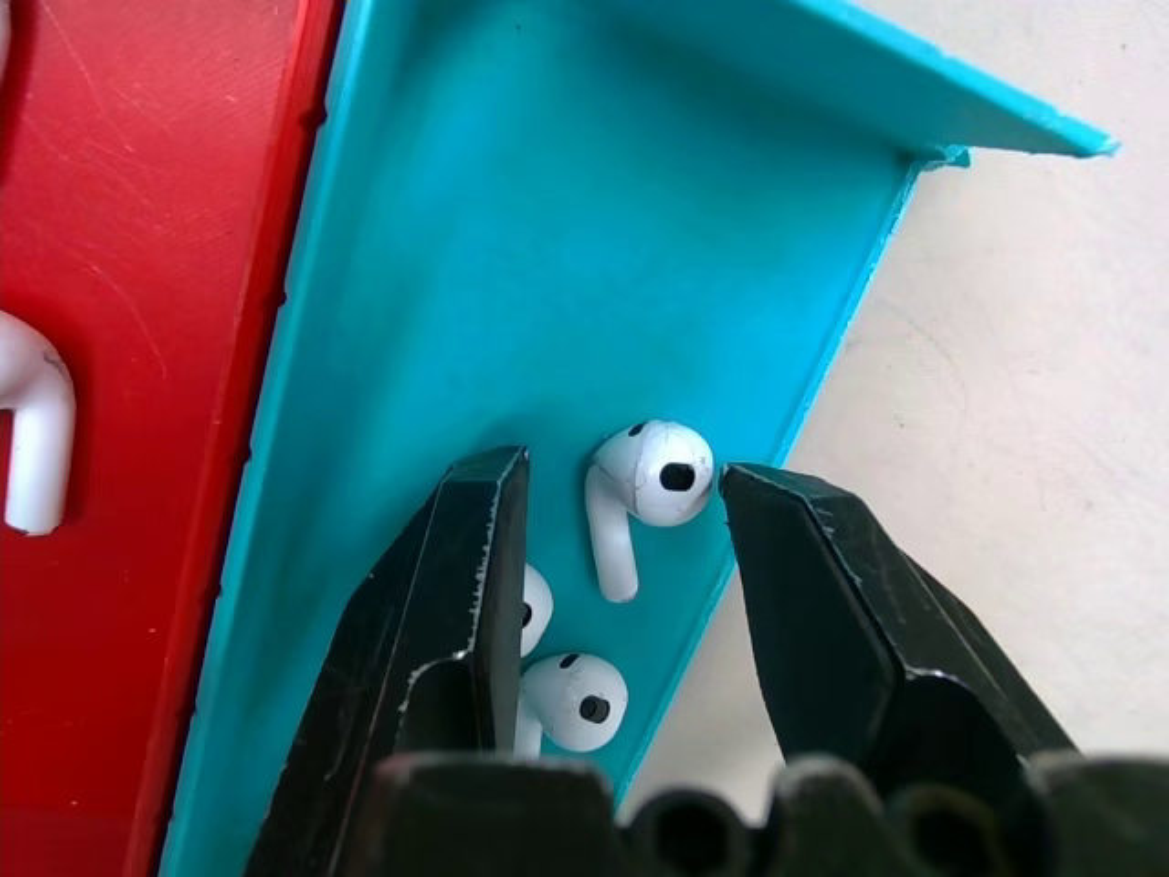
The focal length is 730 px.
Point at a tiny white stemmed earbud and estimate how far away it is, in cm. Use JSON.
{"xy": [33, 375], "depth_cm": 8.6}
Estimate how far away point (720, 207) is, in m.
0.103
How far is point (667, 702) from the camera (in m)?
0.127
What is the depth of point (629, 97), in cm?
9.5
